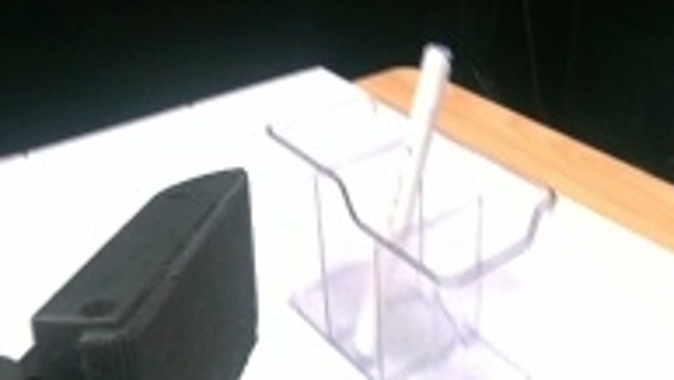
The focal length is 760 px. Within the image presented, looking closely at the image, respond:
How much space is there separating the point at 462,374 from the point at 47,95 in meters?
0.987

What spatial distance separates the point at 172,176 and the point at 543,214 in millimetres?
304

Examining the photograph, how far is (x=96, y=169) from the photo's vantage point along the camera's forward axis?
53.9 cm

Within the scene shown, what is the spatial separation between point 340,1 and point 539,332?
44.75 inches

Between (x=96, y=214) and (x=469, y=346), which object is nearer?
(x=469, y=346)

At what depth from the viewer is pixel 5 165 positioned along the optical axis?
546 millimetres

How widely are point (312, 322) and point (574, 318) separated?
13.4 centimetres

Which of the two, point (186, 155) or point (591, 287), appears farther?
point (186, 155)

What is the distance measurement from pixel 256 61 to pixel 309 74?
693 mm

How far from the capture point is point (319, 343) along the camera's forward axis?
37.9 cm

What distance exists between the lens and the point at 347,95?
0.651 m

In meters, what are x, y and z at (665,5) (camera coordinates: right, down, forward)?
(0.716, -0.404, 1.572)

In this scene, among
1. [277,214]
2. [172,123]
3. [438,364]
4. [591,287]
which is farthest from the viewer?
[172,123]

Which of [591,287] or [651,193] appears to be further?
[651,193]

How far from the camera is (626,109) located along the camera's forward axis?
1.732 m

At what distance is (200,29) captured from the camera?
1.270 metres

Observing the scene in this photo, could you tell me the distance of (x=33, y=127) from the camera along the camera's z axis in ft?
3.815

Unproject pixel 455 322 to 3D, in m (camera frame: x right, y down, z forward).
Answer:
(0.046, 0.050, 0.286)

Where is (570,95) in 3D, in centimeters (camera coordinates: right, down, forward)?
(57.6, -23.2, 180.6)

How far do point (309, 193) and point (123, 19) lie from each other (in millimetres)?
786

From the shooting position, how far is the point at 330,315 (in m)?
0.364

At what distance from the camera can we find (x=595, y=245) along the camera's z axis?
0.431 meters

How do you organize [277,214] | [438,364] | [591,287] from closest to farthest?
[438,364] < [591,287] < [277,214]
